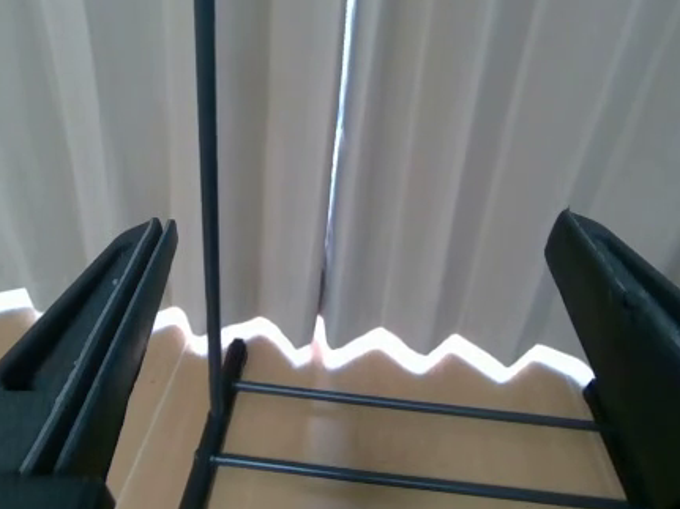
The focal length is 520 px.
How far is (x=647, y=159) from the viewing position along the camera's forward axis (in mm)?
847

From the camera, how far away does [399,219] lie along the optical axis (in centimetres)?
94.9

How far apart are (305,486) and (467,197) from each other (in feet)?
1.826

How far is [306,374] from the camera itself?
106.3cm

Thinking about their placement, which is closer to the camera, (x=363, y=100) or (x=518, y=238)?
(x=363, y=100)

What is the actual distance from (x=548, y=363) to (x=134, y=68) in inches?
38.78

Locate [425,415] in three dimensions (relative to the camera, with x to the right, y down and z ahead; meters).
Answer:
(0.162, 0.309, 0.999)

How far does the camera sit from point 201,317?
105.2 centimetres

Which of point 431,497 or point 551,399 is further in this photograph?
point 551,399

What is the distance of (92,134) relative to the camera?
0.866 meters

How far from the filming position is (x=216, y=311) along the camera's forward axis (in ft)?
2.509

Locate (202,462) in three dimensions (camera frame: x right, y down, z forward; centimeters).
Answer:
(-22.5, 33.8, 82.9)

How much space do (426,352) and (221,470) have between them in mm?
473

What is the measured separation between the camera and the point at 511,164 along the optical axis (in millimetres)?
870

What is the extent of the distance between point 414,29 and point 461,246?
387 mm

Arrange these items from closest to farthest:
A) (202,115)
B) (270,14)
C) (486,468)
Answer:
(202,115) → (270,14) → (486,468)

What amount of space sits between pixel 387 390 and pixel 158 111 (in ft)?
2.229

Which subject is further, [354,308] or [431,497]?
[354,308]

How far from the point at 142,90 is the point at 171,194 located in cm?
19.8

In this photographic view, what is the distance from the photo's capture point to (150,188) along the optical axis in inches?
36.80

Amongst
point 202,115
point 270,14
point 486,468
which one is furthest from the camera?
point 486,468

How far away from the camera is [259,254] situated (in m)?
1.024

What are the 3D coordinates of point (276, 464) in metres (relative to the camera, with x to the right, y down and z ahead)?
(-0.109, 0.355, 0.868)
